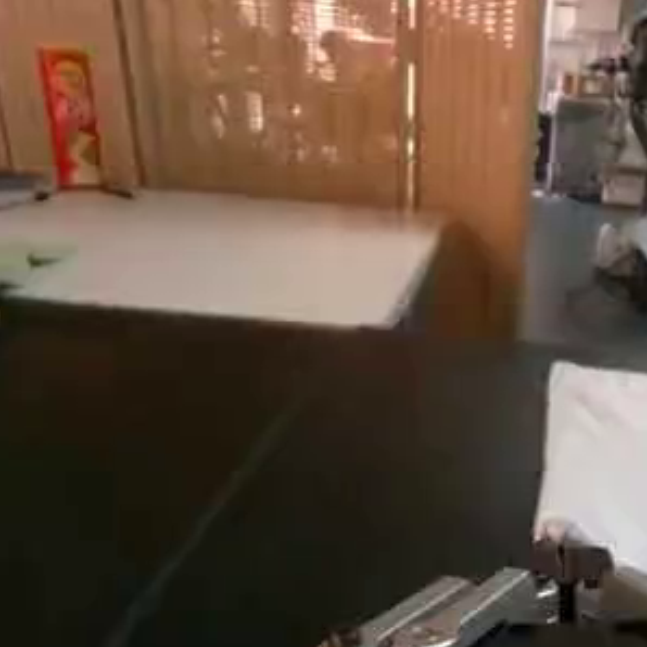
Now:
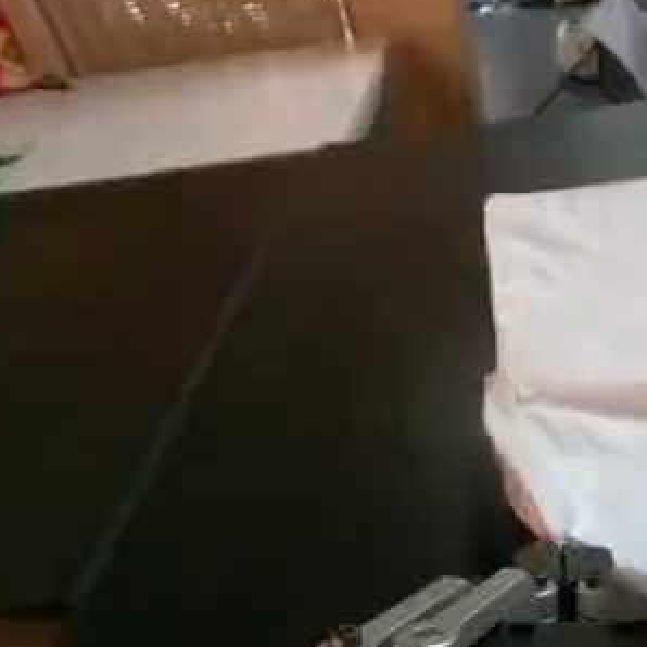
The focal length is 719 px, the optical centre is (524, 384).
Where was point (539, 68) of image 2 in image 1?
[577, 257]
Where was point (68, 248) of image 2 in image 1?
[64, 381]
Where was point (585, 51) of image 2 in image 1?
[622, 254]
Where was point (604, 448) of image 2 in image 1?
out of view
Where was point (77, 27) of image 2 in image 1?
[160, 143]
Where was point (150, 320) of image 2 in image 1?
[119, 502]
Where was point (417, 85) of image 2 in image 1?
[465, 268]
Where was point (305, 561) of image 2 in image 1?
out of view
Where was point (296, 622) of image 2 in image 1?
out of view
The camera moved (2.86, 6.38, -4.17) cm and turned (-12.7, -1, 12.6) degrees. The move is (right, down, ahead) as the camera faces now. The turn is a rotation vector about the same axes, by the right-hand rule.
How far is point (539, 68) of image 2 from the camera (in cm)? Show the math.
Match in image 1: (577, 257)
Lens distortion: small
Without the rotation = (577, 257) rotated by (12.7, 1, -12.6) degrees = (544, 73)
Disparity in x = 544 - 539 = 5 px, too small to triangulate
Depth by eye ≈ 425.3 cm
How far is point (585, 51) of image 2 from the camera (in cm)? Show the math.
Match in image 1: (622, 254)
Lens distortion: small
Without the rotation = (622, 254) rotated by (12.7, 1, -12.6) degrees = (591, 59)
Disparity in y = 59 - 51 = 8 px, too small to triangulate
Depth by eye ≈ 362.7 cm
